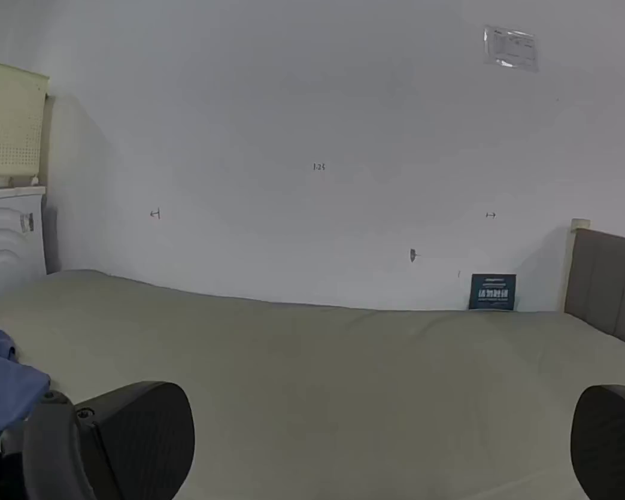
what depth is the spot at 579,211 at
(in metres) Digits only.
0.97

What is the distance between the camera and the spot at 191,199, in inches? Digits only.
47

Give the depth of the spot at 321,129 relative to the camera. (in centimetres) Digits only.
108

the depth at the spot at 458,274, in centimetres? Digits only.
109

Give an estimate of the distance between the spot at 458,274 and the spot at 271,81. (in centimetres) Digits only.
93

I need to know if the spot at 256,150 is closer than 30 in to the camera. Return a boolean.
false

